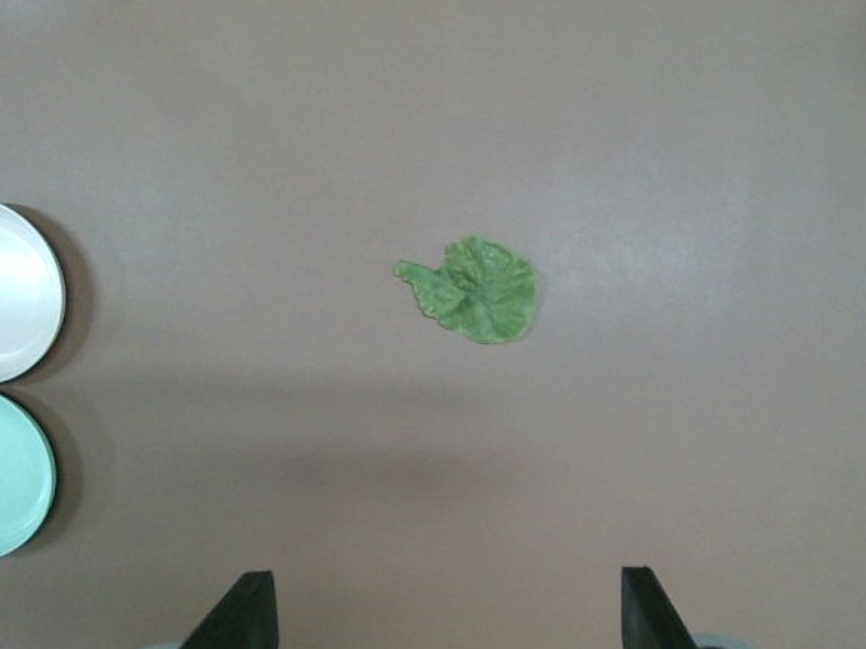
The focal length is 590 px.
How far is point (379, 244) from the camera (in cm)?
61.6
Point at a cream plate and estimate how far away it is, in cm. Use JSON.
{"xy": [23, 293], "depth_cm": 62.6}
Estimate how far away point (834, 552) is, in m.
0.621
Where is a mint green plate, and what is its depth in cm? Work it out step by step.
Location: (20, 472)
Edge pixels: (28, 411), (28, 542)
Size in the image = 542 − 411 = 131 px
Real size ≈ 14.4 cm
Depth = focal length × real size / size in the image = 590 × 14.4 / 131 = 64.9 cm
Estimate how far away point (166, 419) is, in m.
0.647
